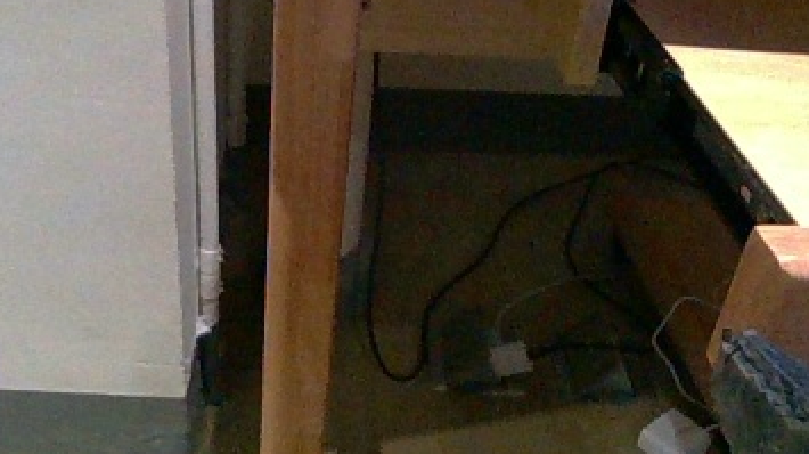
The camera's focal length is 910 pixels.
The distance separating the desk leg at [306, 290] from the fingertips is 37.8 centimeters.
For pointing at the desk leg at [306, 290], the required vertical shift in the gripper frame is down.
